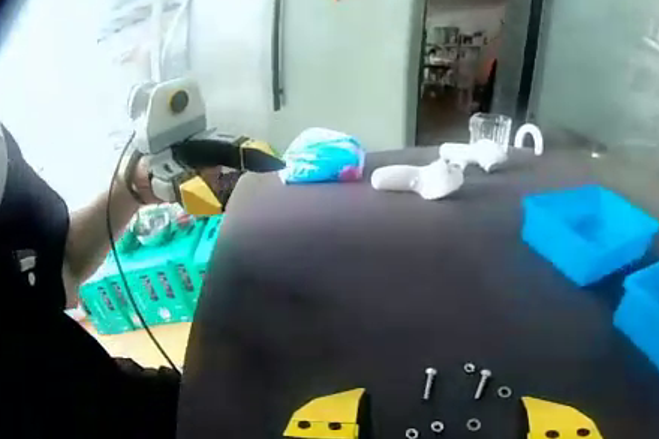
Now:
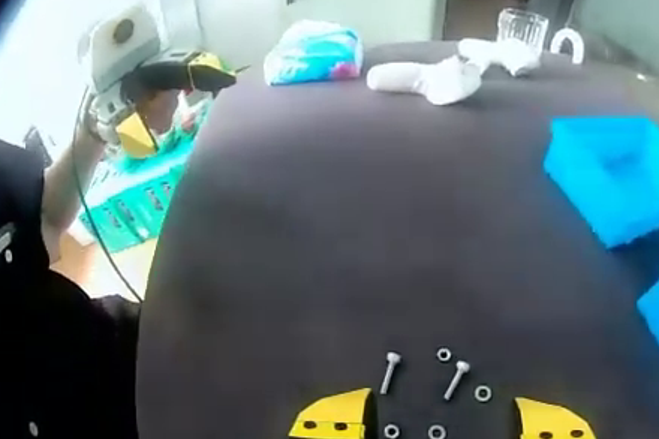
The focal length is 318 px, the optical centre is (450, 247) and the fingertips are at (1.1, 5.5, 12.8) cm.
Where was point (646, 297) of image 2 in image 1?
[617, 312]
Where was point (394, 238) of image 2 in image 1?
[413, 296]
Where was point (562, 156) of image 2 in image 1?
[535, 225]
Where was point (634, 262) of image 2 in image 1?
[606, 294]
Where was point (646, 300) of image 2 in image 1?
[617, 314]
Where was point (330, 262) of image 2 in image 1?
[364, 316]
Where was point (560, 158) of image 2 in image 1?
[533, 226]
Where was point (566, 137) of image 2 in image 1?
[536, 209]
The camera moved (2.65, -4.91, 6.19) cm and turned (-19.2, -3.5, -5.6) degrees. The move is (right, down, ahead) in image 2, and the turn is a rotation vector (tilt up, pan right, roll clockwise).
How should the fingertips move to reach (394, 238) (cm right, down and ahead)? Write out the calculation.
Same point in image 1: (413, 296)
Lens distortion: small
Corrected for the turn = (413, 296) rotated by (19.2, 3.5, 5.6) degrees = (433, 186)
Parallax in y = 186 - 238 = -52 px
Pixels from centre = 186 - 247 = -61 px
Depth = (focal length * move down - pixels from centre * move ahead) / parallax = (318 * (-4.91) - (-61) * 6.19) / (-52) = (-1561.38 - (-377.59)) / (-52) = -1183.79 / (-52) = 22.8 cm
Right of the camera = (x - centre x) * depth / focal length = (394 - 450) * 22.8 / 318 = -4.0 cm
Down from the camera = (y - centre y) * depth / focal length = (238 - 247) * 22.8 / 318 = -0.6 cm
From the fingertips = (right, down, depth) - fingertips = (-4.0, -0.6, 22.8) - (1.1, 5.5, 12.8) = (-5.1, -6.1, 10.0) cm
Between the fingers? no
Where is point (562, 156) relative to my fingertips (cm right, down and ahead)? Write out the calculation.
Same point in image 1: (535, 225)
Lens distortion: too large to triangulate
Depth ~ 26.6 cm
Right of the camera ~ 10.1 cm
Down from the camera ~ -8.3 cm
From the fingertips = (right, down, depth) - fingertips = (10.1, -8.3, 26.6) - (1.1, 5.5, 12.8) = (9.0, -13.8, 13.8) cm
Between the fingers? no
